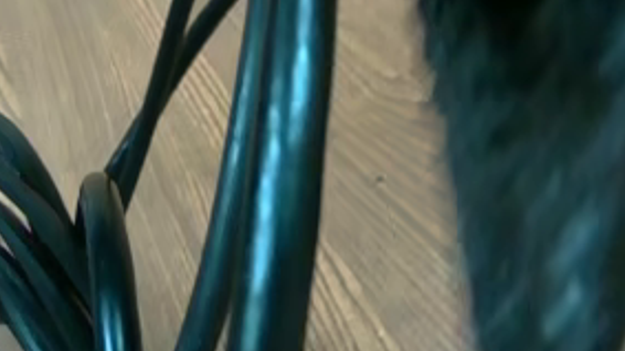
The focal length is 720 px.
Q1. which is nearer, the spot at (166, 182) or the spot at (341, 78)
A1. spot at (166, 182)

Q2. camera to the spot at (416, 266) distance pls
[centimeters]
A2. 44

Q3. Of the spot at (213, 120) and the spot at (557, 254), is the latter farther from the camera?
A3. Nope.

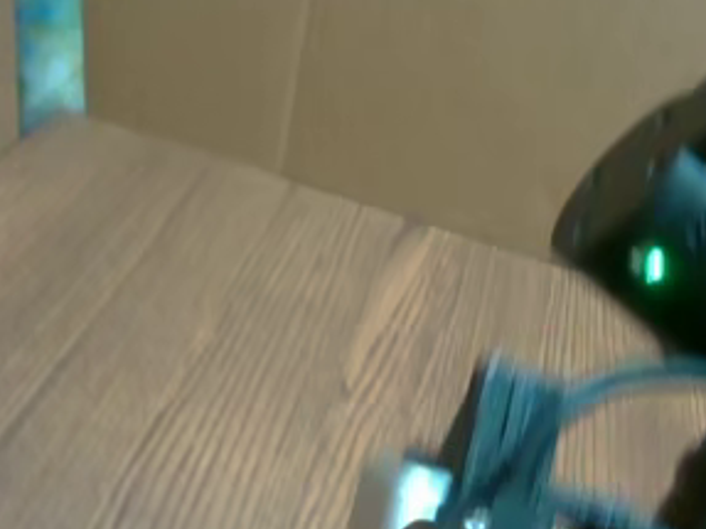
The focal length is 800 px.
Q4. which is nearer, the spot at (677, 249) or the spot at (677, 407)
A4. spot at (677, 249)

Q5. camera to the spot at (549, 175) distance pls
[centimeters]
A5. 78

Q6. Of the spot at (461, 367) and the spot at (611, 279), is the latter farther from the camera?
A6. Nope.

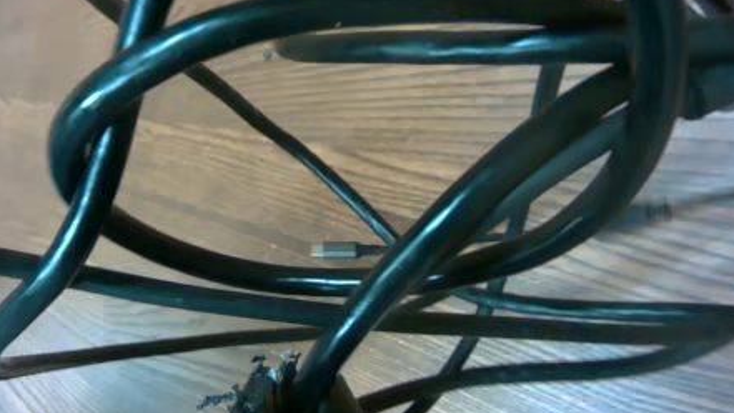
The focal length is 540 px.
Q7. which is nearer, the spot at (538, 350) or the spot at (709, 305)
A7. spot at (709, 305)

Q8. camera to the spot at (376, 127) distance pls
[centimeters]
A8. 38

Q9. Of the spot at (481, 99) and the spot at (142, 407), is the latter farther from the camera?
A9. Yep.

